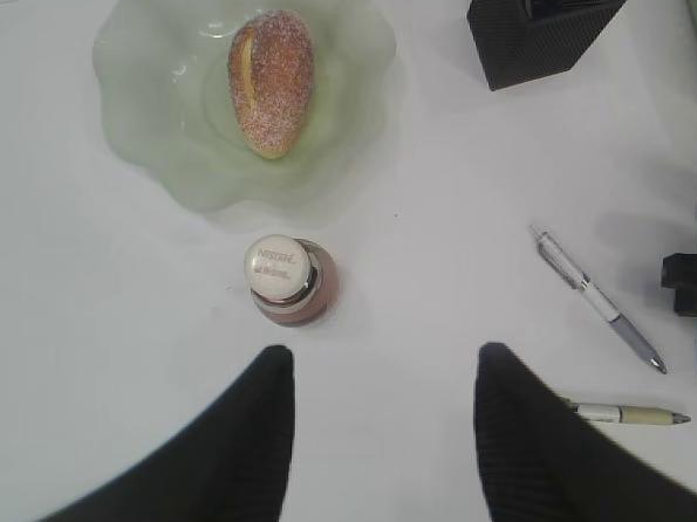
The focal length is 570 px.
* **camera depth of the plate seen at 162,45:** 45.7 centimeters
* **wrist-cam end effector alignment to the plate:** left: 17.3 centimeters, up: 4.8 centimeters
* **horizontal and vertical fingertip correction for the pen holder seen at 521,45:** right: 9.8 centimeters, up: 5.1 centimeters
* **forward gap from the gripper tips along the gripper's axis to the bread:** 32.5 centimeters
